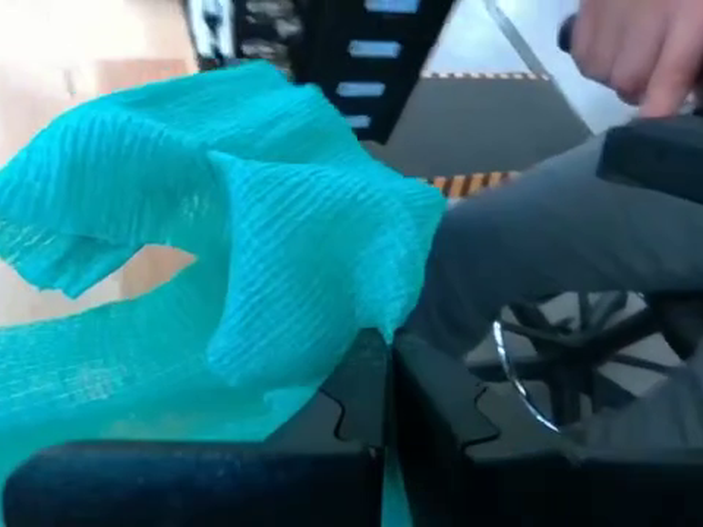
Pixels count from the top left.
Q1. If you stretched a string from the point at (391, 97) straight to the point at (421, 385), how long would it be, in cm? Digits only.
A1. 43.0

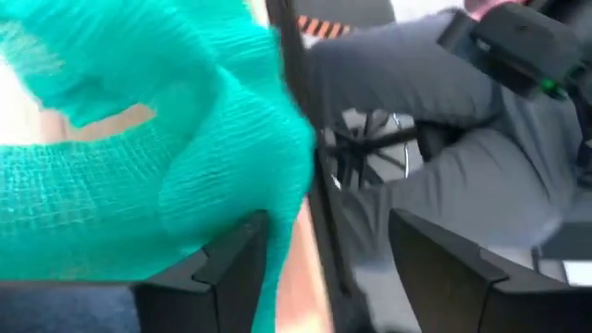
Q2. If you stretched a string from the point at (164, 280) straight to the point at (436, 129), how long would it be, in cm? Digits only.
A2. 61.9

